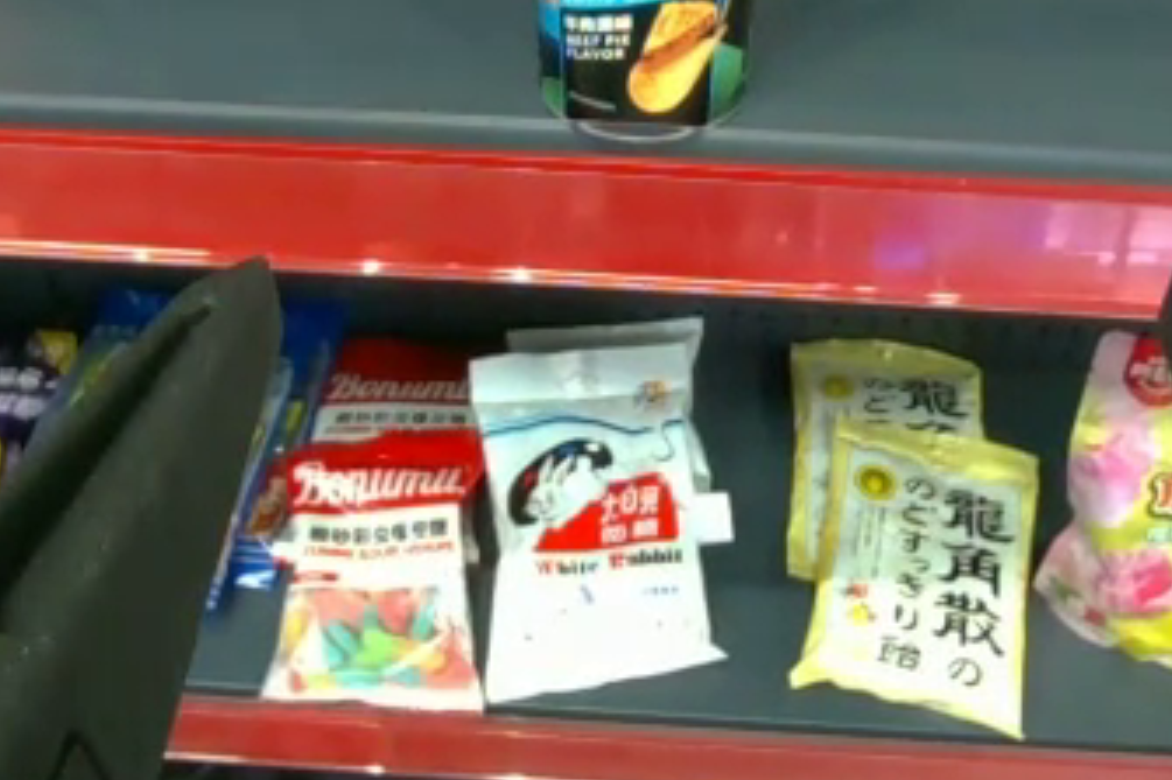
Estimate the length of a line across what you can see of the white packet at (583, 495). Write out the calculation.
Real size ≈ 21.0 cm
Edge pixels: (568, 355), (605, 682)
Size in pixels = √((605 - 568)² + (682 - 355)²) = 329 px
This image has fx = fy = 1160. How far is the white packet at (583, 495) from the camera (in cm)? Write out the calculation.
Distance from the camera = focal length × real size / size in pixels = 1160 × 21.0 / 329 = 74.0 cm
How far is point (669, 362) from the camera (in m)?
0.771
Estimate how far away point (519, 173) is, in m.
0.349
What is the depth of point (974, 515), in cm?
73.4
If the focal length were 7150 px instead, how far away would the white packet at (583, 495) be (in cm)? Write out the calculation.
Distance from the camera = focal length × real size / size in pixels = 7150 × 21.0 / 329 = 456.4 cm
